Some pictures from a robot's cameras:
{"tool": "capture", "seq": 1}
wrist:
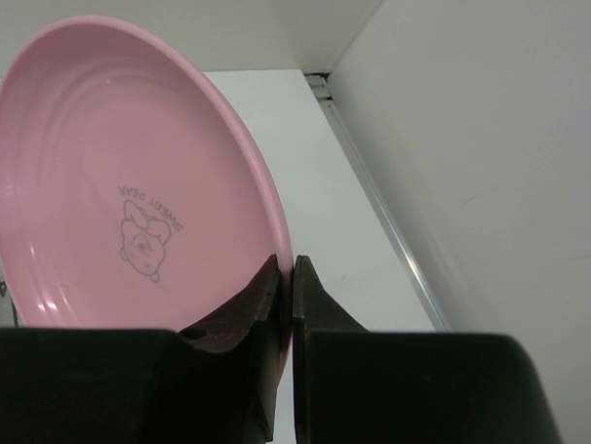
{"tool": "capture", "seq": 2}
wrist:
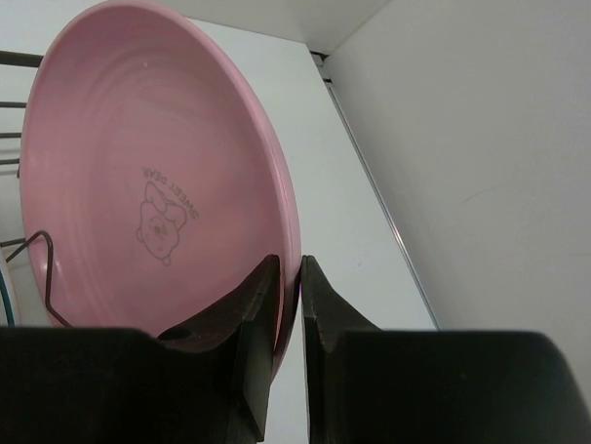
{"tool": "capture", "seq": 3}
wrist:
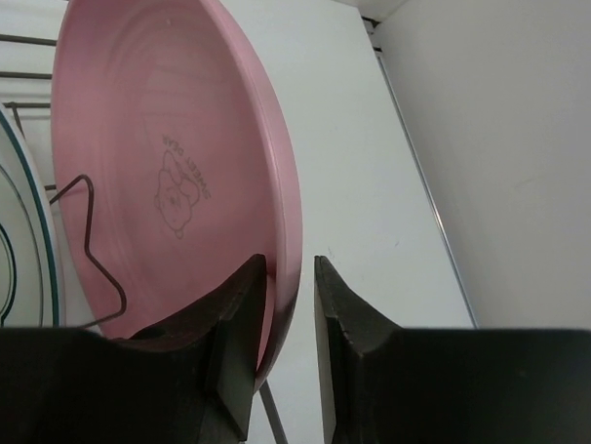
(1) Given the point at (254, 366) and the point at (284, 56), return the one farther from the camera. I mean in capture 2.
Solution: the point at (284, 56)
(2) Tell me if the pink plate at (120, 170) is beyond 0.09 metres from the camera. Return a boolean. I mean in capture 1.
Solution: true
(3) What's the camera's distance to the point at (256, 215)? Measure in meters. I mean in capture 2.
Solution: 0.162 metres
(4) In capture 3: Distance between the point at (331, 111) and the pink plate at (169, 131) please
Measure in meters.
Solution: 0.350 metres
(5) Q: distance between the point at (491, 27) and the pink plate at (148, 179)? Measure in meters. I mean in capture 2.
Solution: 0.553 metres
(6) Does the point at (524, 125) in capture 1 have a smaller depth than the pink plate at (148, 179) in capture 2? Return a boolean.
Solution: false
